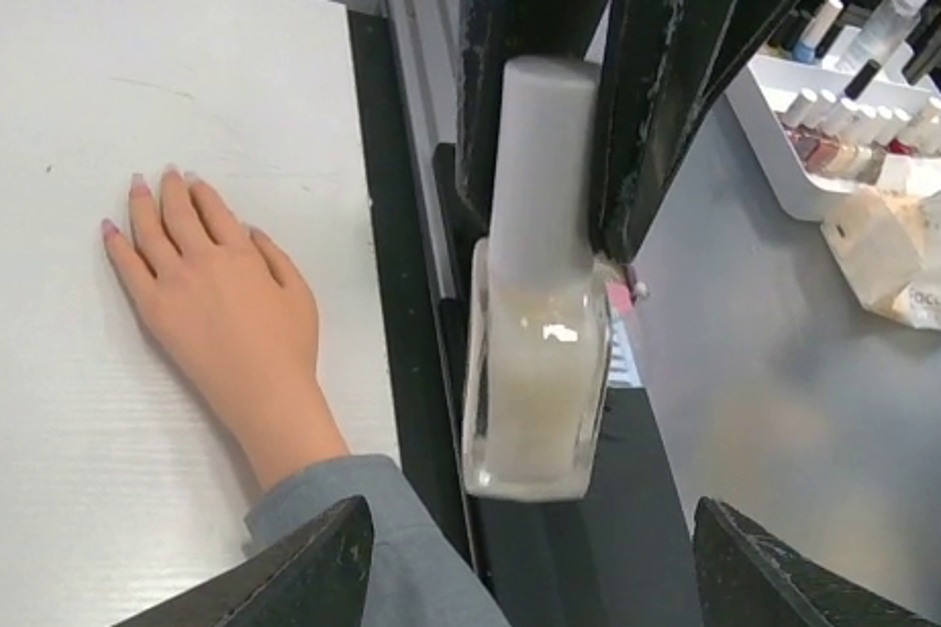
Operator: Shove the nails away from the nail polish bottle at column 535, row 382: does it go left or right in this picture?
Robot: left
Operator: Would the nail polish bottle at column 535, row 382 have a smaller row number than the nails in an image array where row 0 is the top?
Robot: no
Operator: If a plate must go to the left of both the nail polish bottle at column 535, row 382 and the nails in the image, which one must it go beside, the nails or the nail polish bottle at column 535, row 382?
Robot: the nails
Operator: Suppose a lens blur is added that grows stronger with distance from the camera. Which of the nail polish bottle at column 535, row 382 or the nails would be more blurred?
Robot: the nails
